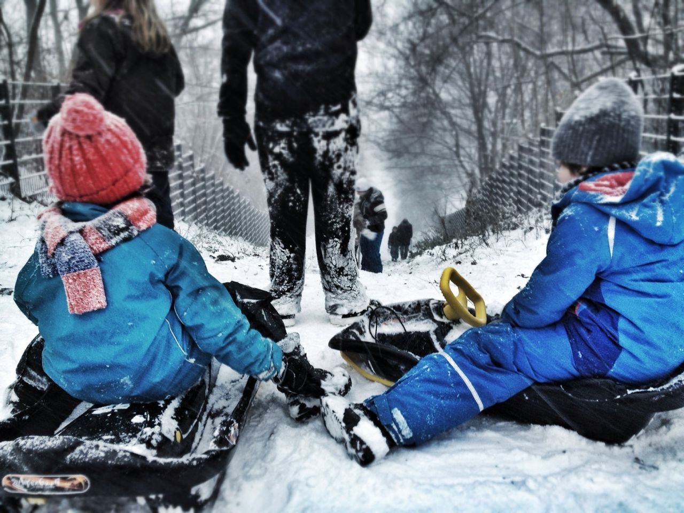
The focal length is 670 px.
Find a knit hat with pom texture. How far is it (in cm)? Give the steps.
Pixel: (92, 153)
Endpoints: (62, 104), (121, 198)
Span in the image = sqrt((121 - 62)^2 + (198 - 104)^2) = 111 px
Real span: about 23.8 cm
Distance = focal length * real span / span in the image = 670 * 23.8 / 111 = 143.7 cm
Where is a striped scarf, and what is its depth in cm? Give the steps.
Pixel: (84, 245)
Endpoints: (44, 276), (140, 197)
Span in the image = sqrt((140 - 44)^2 + (276 - 197)^2) = 124 px
Real span: about 27.5 cm
Distance = focal length * real span / span in the image = 670 * 27.5 / 124 = 148.6 cm
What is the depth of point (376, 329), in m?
2.164
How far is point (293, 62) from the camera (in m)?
1.693
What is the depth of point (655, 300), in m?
1.621
